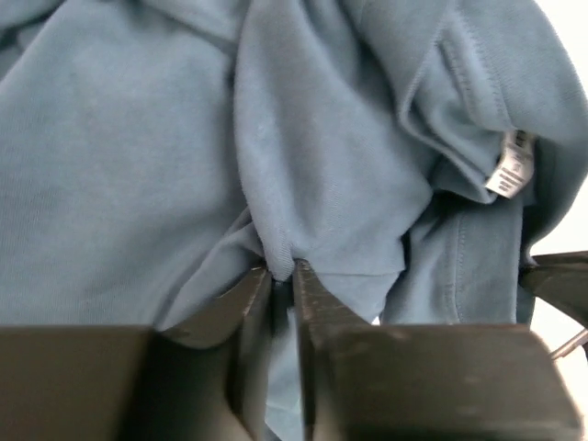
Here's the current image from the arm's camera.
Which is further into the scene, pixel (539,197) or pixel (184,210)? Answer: Of pixel (539,197) and pixel (184,210), the camera is farther from pixel (539,197).
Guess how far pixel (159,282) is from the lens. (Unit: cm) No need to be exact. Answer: The distance from the camera to pixel (159,282) is 14 cm.
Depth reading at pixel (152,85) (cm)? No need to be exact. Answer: The z-distance from the camera to pixel (152,85) is 12 cm.
